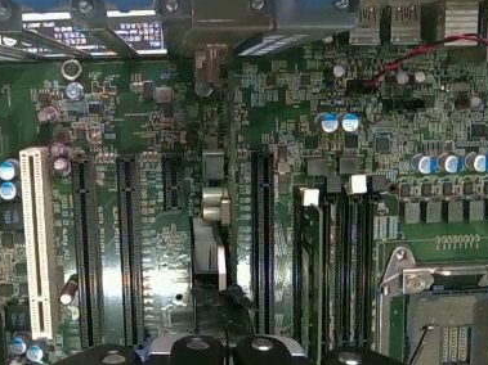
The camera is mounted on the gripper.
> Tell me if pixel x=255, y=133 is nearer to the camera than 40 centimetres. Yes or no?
Yes
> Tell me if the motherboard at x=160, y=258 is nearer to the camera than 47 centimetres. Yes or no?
Yes
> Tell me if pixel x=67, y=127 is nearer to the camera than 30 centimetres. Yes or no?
Yes
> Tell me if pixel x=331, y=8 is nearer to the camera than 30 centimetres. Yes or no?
Yes
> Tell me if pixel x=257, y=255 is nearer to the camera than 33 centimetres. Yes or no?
Yes
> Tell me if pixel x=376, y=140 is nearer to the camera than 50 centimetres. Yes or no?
Yes
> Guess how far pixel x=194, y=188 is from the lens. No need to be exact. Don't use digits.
Twenty-three centimetres
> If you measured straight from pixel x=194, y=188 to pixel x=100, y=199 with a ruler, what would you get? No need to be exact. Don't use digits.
Four centimetres
